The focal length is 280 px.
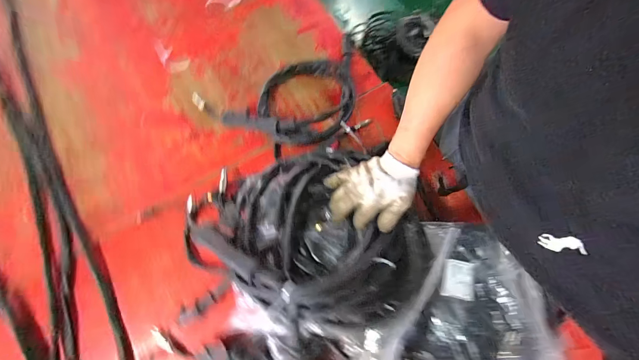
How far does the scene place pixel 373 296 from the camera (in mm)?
482

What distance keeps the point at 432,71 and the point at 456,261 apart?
0.363 m

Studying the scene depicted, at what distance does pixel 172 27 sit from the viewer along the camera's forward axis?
830mm

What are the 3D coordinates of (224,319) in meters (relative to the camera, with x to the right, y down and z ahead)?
(-0.199, 0.293, 0.599)

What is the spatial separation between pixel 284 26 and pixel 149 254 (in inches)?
28.48

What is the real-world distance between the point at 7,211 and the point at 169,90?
48.8 centimetres

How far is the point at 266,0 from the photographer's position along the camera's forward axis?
0.900 metres

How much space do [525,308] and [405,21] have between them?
1.643 metres

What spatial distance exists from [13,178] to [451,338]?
3.516 feet

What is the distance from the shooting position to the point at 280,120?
0.733 metres

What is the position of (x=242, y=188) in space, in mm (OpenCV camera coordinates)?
(-176, 19, 654)

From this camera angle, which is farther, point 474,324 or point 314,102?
point 314,102

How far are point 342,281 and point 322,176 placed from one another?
0.200 metres

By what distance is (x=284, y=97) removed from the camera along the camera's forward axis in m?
0.786

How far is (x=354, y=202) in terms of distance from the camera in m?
0.526

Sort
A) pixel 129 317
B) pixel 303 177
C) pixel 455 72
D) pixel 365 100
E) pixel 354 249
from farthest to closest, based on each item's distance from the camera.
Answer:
1. pixel 365 100
2. pixel 129 317
3. pixel 303 177
4. pixel 354 249
5. pixel 455 72

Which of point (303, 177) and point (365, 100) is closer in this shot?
point (303, 177)

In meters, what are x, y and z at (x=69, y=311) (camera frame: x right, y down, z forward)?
(-0.546, 0.286, 0.621)

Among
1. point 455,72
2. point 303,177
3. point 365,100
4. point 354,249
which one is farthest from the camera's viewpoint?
point 365,100

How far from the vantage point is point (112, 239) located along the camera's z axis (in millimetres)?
672

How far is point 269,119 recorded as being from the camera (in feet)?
2.393

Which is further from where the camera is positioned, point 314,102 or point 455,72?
point 314,102

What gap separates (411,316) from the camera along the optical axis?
48.8 centimetres
